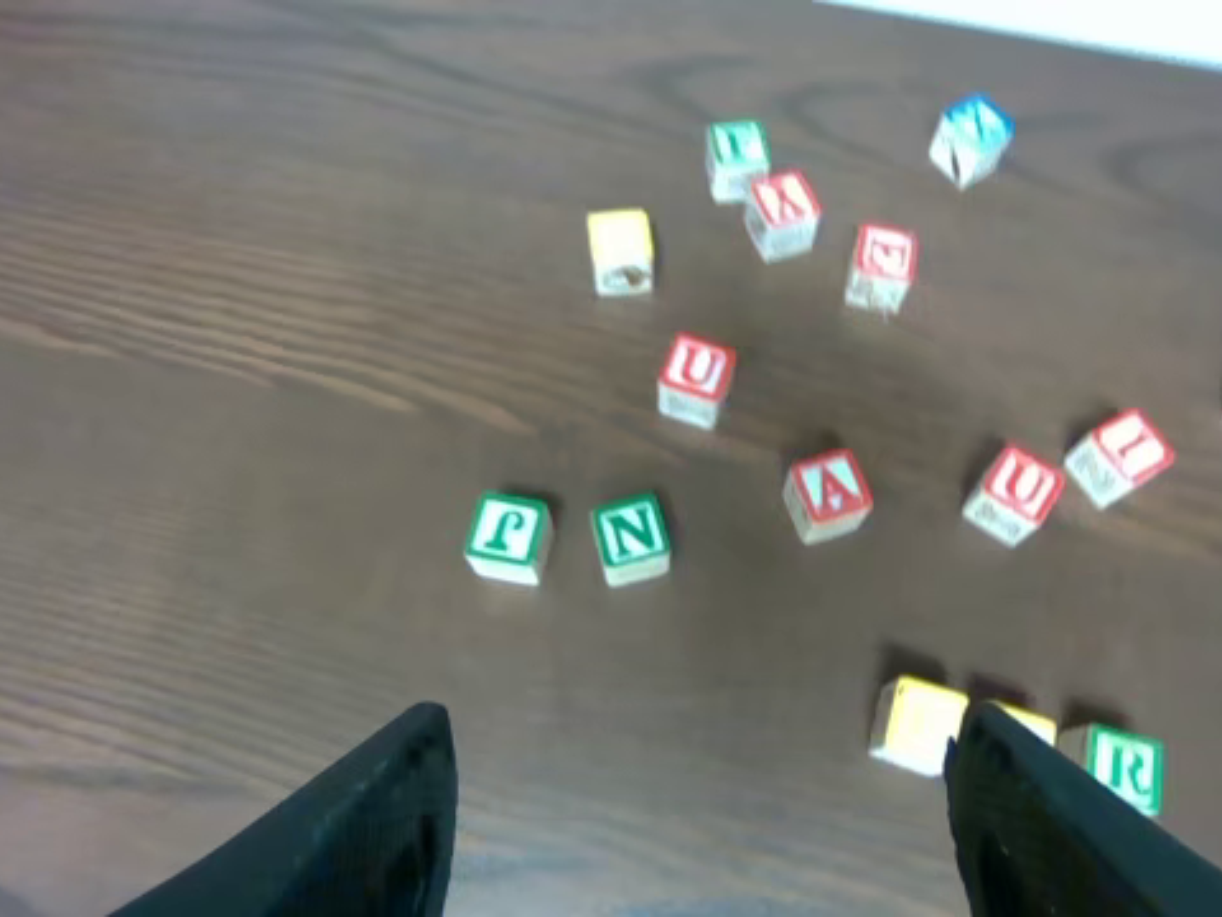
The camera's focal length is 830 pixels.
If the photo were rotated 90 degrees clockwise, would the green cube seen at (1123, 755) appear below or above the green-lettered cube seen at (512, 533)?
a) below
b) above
a
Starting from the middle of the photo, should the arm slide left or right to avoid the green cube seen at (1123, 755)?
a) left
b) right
a
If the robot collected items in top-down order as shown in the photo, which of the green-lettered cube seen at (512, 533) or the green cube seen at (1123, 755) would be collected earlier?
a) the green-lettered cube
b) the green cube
a
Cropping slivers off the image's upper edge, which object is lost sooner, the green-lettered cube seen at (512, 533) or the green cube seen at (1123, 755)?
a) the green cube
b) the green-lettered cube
b
